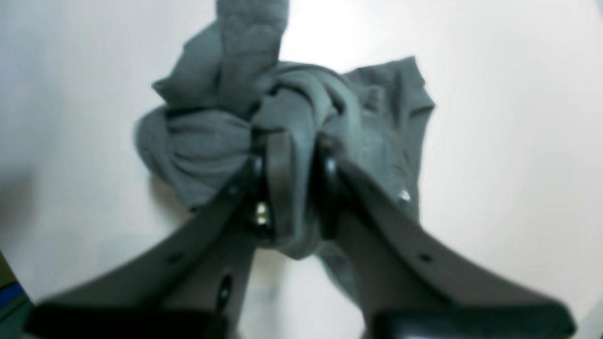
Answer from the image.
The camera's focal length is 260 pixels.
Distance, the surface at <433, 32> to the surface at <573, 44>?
6.2 inches
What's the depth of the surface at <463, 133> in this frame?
9.9 inches
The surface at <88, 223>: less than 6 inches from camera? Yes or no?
no
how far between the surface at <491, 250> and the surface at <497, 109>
5.7 inches
